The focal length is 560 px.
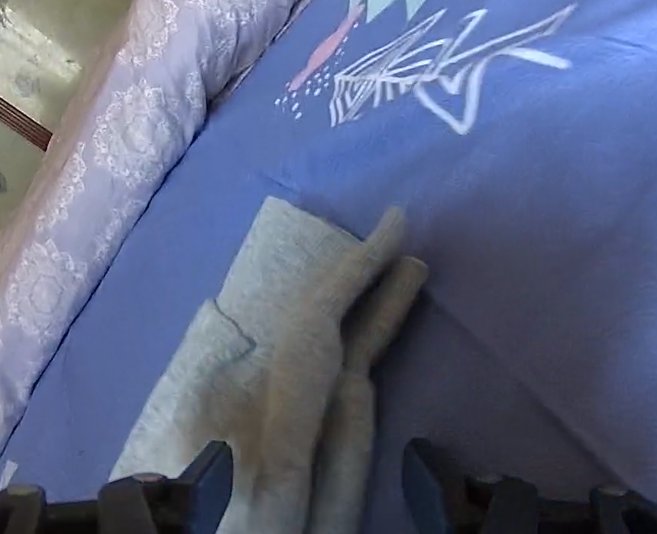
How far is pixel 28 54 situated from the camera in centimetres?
159.6

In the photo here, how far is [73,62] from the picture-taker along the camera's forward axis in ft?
5.460

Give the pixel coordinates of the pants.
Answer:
[266, 379]

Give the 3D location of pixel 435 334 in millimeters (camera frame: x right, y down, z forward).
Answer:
(33, 21, 175)

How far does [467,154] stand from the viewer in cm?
21.2

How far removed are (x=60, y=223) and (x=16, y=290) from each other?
9.7cm

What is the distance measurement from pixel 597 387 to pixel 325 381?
0.077 m

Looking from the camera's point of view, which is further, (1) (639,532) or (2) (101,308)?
(2) (101,308)

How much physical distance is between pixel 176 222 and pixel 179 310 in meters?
0.126

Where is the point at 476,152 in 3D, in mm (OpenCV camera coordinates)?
(56, -44, 209)

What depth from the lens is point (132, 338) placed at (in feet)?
1.308

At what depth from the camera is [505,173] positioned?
190mm

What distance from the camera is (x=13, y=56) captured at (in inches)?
62.11

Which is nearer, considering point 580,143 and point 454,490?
point 454,490

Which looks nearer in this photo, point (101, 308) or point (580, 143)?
point (580, 143)

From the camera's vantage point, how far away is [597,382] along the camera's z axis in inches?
4.88

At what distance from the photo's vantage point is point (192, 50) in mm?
530

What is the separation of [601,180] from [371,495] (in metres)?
0.114
